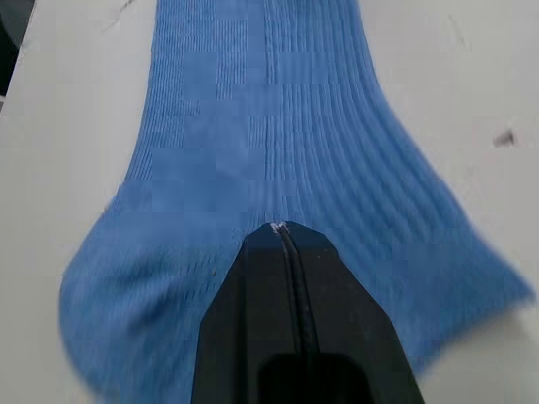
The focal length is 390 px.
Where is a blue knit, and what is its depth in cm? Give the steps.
Position in the image: (269, 123)
Endpoints: (61, 290), (390, 109)
Size in pixels = sqrt((390 - 61)^2 + (290 - 109)^2) = 376 px
True size: about 10.4 cm
Distance from the camera = focal length * true size / size in pixels = 390 * 10.4 / 376 = 10.8 cm
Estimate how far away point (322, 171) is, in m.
0.11
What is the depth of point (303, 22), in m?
0.14
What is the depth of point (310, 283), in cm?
6.7
